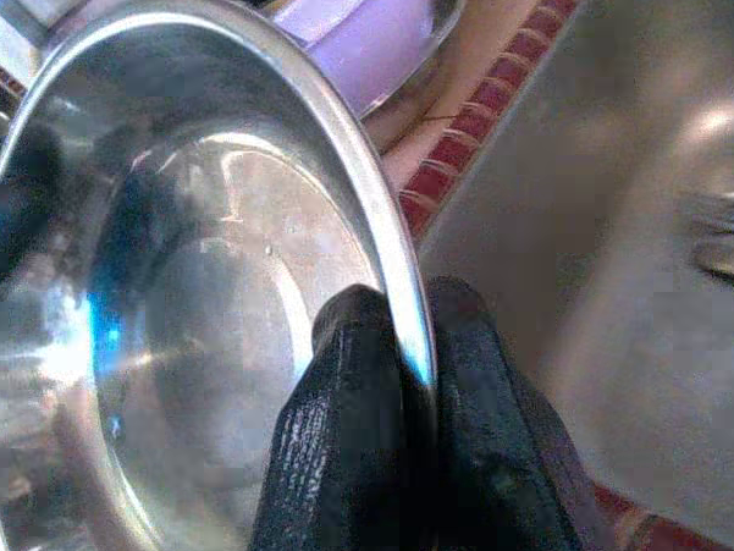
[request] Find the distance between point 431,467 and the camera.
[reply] Depth: 68mm.
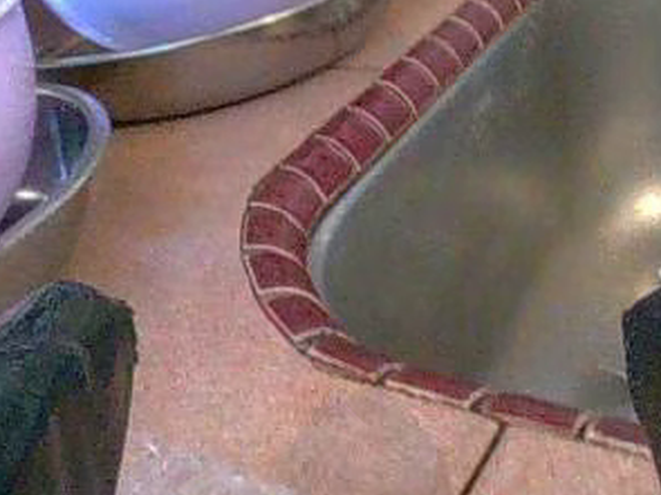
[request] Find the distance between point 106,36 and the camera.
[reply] Depth: 309mm.
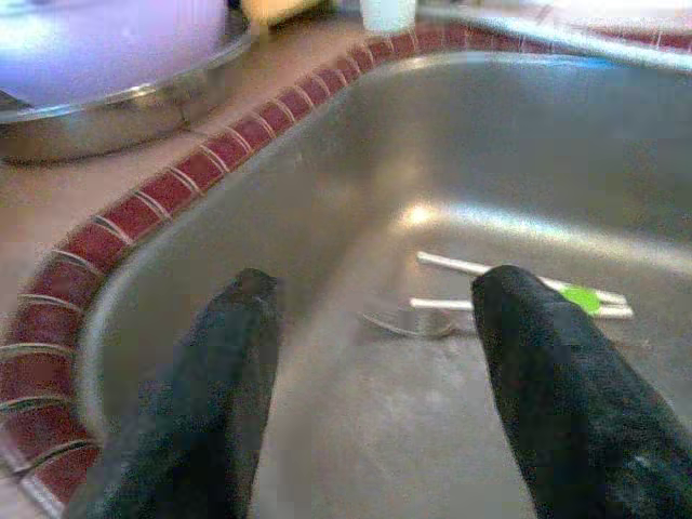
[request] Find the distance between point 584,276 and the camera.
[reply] Depth: 325mm.
